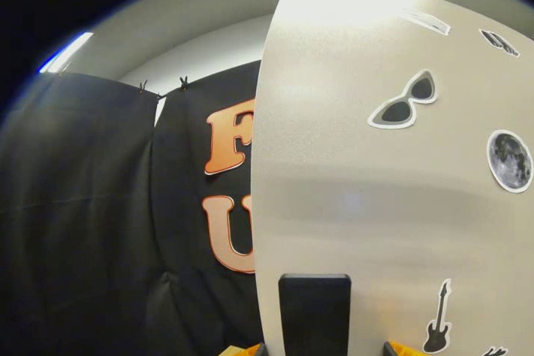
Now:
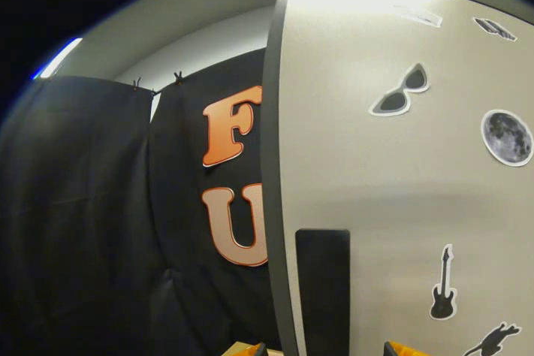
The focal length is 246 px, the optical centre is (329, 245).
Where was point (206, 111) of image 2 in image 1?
[209, 119]
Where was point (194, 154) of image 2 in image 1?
[196, 161]
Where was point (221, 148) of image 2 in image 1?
[224, 157]
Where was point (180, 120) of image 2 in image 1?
[184, 126]
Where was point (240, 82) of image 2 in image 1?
[245, 92]
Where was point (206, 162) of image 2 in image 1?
[208, 170]
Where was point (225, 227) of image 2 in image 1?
[224, 235]
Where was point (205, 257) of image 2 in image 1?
[202, 262]
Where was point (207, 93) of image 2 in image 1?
[212, 100]
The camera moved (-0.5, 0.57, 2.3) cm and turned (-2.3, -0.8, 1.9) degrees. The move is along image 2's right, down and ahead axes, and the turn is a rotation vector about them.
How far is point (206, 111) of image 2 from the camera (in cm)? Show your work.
Same point in image 1: (209, 119)
Lens distortion: too large to triangulate
Estimated depth ≈ 75.0 cm
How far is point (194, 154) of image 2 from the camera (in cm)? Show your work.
Same point in image 1: (196, 161)
Lens distortion: too large to triangulate
Estimated depth ≈ 79.7 cm
